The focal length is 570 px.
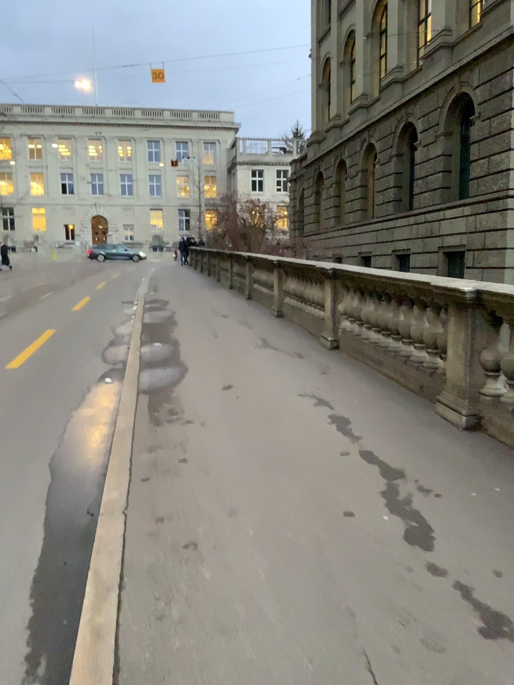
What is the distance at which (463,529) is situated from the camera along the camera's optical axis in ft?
9.39

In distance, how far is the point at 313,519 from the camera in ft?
10.0

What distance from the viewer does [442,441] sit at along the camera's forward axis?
158 inches

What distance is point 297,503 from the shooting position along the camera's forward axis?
10.7 feet

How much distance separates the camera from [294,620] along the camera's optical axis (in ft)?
7.45

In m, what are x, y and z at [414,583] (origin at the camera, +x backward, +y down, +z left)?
(-2.46, 1.07, -0.68)

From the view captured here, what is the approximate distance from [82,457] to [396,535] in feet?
7.89

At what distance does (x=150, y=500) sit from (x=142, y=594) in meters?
0.90

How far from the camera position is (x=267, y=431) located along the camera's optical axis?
4.42m

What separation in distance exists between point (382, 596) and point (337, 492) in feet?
3.22

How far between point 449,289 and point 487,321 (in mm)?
470

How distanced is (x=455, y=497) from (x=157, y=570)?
1.67 m

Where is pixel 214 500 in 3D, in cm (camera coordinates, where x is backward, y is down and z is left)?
(-331, 96, 24)

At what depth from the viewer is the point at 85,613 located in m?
2.35

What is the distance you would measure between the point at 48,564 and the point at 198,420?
201 cm

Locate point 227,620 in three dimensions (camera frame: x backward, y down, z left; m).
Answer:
(-2.28, 1.14, 0.11)

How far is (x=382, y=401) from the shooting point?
499 centimetres

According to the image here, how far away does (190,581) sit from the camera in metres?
2.54
